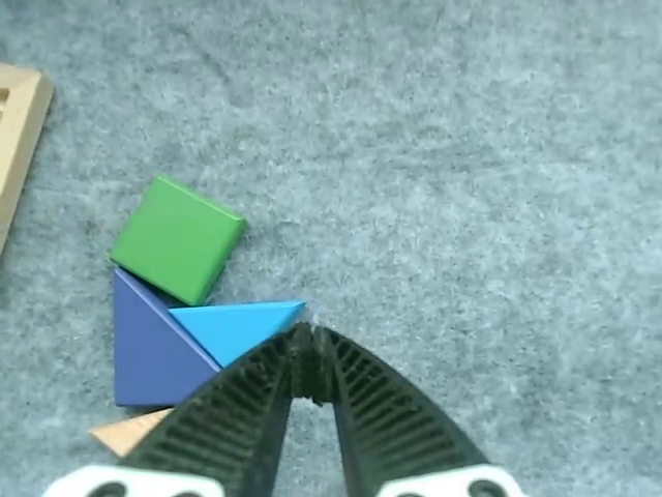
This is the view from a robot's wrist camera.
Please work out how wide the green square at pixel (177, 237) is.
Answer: The span of the green square at pixel (177, 237) from edge to edge is 0.037 metres.
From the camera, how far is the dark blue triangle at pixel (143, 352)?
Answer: In camera coordinates, the dark blue triangle at pixel (143, 352) has a depth of 0.157 metres.
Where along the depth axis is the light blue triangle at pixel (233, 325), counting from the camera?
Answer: The light blue triangle at pixel (233, 325) sits 0.155 metres from the camera.
